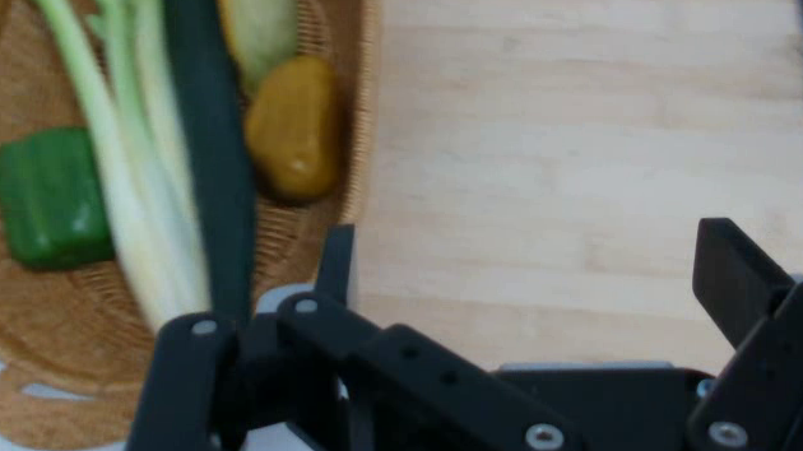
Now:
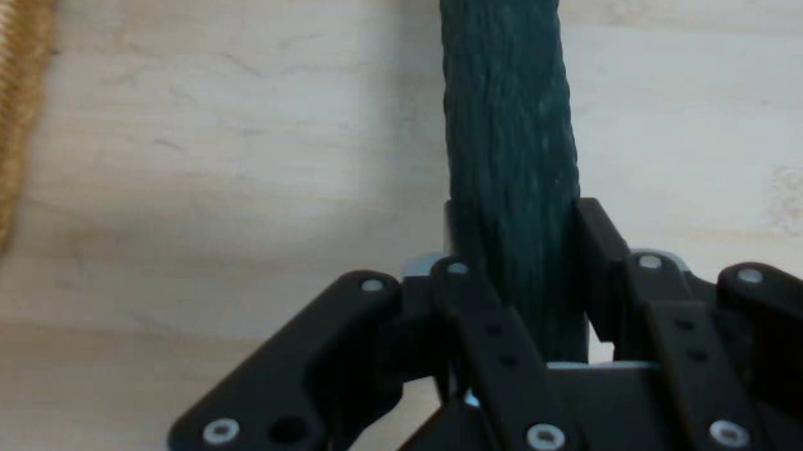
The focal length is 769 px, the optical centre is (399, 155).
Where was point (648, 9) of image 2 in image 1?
[684, 120]
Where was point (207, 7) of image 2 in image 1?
[434, 127]
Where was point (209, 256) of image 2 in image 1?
[444, 259]
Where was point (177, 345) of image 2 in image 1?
[430, 306]
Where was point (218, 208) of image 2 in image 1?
[447, 233]
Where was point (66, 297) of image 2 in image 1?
[369, 281]
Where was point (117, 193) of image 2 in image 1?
[392, 226]
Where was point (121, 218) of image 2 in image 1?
[395, 239]
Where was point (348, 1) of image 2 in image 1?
[512, 121]
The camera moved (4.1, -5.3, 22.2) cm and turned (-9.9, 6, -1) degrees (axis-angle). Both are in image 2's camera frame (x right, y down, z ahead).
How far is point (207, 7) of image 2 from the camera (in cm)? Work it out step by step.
In image 1: (434, 127)
Lens distortion: small
Without the rotation = (434, 127) rotated by (9.9, -6, 1) degrees = (355, -9)
Shift in x = 355 - 207 = 148 px
Pixels from centre = 355 - 399 = -44 px
Depth = (focal length * move right - pixels from centre * move ahead) / shift = (769 * 4.1 - (-44) * 22.2) / 148 = (3152.9 - (-976.8)) / 148 = 4129.7 / 148 = 27.9 cm
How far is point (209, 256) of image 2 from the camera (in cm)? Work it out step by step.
In image 1: (444, 259)
Lens distortion: small
Without the rotation = (444, 259) rotated by (9.9, -6, 1) degrees = (363, 125)
Shift in x = 363 - 209 = 154 px
Pixels from centre = 363 - 399 = -36 px
Depth = (focal length * move right - pixels from centre * move ahead) / shift = (769 * 4.1 - (-36) * 22.2) / 154 = (3152.9 - (-799.2)) / 154 = 3952.1 / 154 = 25.7 cm
